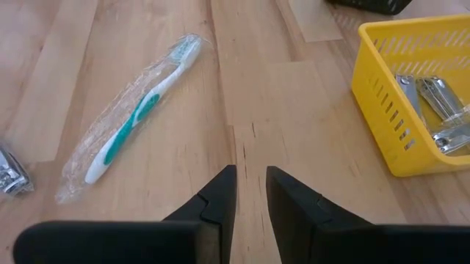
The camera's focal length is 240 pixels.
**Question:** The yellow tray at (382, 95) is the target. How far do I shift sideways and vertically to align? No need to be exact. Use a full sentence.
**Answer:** Aiming the tool tip at the yellow tray at (382, 95) without moving forward requires 9cm to the right and 2cm up.

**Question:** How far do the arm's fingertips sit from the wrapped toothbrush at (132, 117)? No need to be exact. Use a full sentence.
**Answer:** The separation between the fingertips and the wrapped toothbrush at (132, 117) measures 13cm.

